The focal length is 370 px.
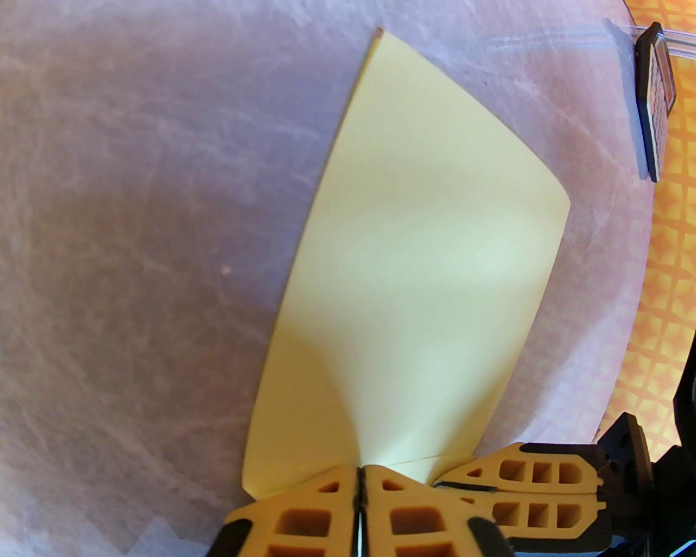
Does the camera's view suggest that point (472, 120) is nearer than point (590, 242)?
Yes

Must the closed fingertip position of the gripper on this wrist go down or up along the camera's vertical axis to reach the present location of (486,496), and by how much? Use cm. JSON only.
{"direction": "down", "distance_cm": 2.6}

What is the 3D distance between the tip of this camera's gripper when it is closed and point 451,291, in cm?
5.6

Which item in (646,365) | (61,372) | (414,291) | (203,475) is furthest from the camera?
(646,365)

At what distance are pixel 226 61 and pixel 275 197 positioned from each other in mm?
26

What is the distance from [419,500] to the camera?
69mm

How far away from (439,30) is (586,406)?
38.0 centimetres

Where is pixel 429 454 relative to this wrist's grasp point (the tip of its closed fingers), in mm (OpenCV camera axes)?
(33, 11, 24)

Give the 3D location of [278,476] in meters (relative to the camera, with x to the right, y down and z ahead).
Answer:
(-0.016, 0.043, 0.076)

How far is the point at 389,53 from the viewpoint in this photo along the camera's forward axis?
0.064 m

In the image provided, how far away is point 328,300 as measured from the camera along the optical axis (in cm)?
7.2

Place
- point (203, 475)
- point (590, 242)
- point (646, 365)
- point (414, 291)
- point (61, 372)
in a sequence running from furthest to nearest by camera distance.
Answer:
point (646, 365) > point (590, 242) > point (414, 291) > point (203, 475) > point (61, 372)

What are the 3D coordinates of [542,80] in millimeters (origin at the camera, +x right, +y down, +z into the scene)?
(73, -79, 103)

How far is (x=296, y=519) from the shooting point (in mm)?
69

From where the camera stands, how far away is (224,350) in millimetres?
62

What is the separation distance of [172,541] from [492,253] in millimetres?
118

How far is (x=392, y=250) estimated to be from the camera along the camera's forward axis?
3.08 inches

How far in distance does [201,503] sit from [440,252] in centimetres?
8.2

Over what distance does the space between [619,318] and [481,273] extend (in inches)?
12.36

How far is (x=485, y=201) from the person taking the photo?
0.310ft

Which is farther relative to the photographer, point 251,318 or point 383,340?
point 383,340

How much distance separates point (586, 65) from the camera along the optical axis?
0.131 meters

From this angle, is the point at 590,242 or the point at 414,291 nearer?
the point at 414,291

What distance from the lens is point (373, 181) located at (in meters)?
0.071

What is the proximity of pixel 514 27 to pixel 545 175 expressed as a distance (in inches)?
2.23

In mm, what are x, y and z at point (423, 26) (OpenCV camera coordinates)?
(18, -62, 67)

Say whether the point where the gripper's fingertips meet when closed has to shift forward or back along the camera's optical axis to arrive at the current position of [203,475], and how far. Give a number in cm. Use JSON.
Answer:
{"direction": "back", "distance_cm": 2.7}
